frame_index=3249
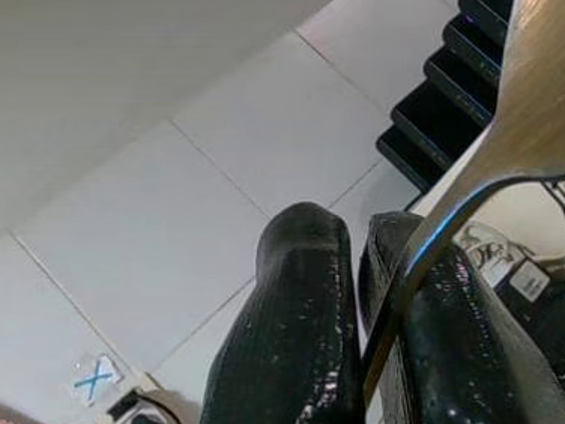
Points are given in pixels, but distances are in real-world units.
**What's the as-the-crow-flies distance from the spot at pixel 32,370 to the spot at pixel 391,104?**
~67.2 centimeters

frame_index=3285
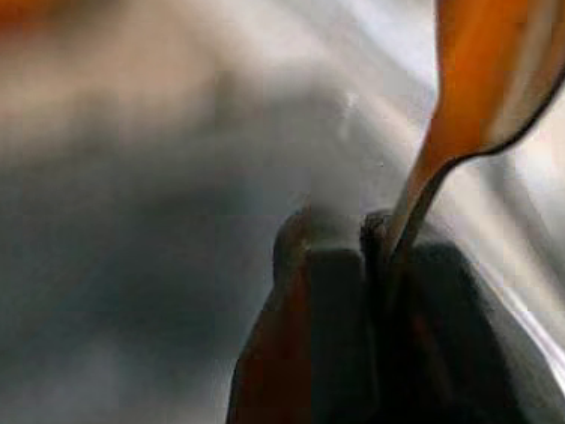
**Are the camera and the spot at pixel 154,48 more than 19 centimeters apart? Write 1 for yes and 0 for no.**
1

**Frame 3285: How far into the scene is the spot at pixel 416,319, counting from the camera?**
~6.4 centimeters

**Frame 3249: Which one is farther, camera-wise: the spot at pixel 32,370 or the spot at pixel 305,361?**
the spot at pixel 32,370

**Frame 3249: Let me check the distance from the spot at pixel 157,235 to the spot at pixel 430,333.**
~84.6 centimeters

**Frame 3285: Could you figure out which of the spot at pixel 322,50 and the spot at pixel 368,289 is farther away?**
the spot at pixel 322,50

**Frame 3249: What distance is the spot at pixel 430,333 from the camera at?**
~6.3 centimeters

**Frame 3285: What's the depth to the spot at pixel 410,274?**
~6.8 centimeters

